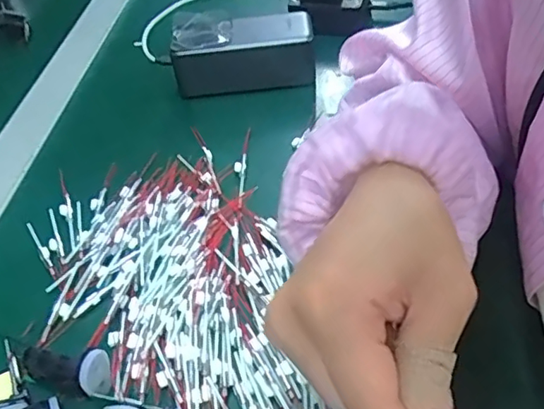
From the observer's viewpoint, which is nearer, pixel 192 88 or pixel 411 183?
pixel 411 183

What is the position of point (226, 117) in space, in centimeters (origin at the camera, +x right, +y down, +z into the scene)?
(-4.3, -8.2, 52.6)

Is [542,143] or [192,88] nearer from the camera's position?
[542,143]

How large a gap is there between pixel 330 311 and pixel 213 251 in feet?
0.712

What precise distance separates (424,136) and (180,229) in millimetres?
217

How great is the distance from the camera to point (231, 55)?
50.6 cm

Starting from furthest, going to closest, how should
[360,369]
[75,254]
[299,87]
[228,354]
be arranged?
1. [299,87]
2. [75,254]
3. [228,354]
4. [360,369]

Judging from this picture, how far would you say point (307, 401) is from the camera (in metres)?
0.314

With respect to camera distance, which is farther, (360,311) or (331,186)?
(331,186)

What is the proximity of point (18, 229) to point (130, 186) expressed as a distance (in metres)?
0.092

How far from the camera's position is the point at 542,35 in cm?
27.2

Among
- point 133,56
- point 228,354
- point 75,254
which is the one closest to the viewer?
point 228,354

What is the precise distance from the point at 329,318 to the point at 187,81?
1.298ft

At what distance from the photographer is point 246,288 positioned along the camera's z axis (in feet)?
1.194

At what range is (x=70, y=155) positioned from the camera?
0.507 meters

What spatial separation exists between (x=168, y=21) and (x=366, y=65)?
0.857ft

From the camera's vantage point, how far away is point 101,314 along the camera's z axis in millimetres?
378

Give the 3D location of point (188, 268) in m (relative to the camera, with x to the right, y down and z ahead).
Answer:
(-0.056, 0.043, 0.373)

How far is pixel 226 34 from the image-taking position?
51.2cm

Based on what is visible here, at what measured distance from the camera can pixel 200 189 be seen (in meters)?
0.434

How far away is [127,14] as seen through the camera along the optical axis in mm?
634

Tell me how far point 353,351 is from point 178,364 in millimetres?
183

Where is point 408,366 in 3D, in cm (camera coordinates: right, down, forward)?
(4.7, 5.6, 18.9)
